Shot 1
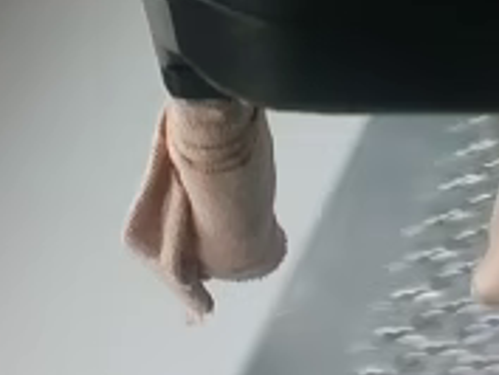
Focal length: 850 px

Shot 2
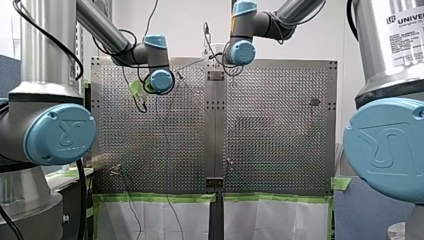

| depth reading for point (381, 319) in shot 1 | 36.4 centimetres |
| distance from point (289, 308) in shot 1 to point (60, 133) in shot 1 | 20.5 centimetres |
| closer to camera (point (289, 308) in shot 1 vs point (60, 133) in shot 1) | Point (289, 308) in shot 1 |
